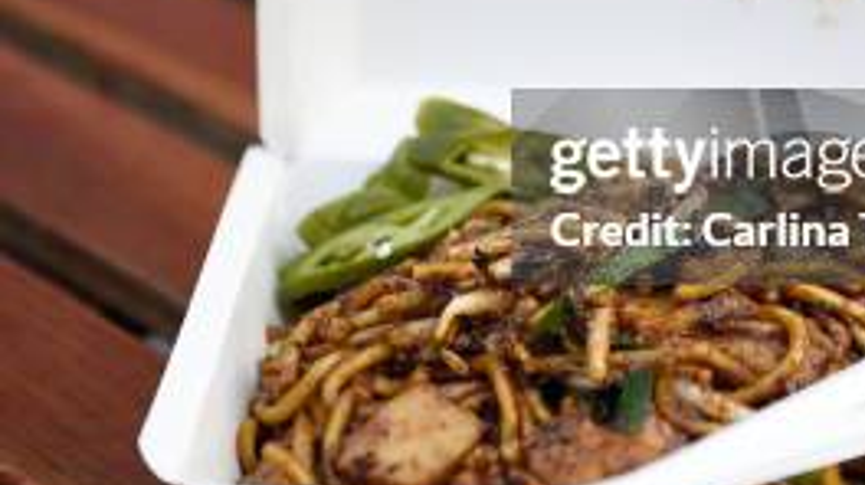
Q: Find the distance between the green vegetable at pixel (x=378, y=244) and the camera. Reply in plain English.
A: 68.1 cm from the camera.
